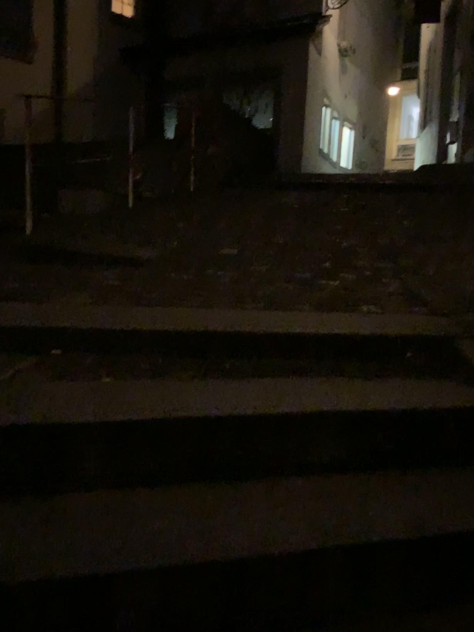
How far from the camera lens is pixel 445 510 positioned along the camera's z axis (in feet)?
4.58

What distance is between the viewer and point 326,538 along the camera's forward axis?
127 centimetres

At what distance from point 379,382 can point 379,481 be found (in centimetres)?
38

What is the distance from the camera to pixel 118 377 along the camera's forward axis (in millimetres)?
1683

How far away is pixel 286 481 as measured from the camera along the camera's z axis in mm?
1475

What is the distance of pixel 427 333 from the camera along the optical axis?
7.16ft

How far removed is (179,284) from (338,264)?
0.93 metres

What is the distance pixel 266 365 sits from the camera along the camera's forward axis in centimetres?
186

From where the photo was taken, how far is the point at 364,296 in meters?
2.61

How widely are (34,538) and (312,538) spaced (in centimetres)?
56

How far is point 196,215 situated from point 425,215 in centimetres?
167

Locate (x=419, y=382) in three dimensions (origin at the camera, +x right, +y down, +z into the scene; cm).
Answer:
(54, 20, 183)

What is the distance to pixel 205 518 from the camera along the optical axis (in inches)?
51.8

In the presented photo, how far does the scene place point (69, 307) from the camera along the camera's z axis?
2239mm

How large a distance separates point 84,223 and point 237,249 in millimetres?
1235

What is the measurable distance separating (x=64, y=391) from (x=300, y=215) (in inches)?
128

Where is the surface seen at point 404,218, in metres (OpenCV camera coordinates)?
(1.21, -0.70, 4.41)

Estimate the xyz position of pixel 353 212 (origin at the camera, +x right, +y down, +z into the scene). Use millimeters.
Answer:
(886, -792, 4682)
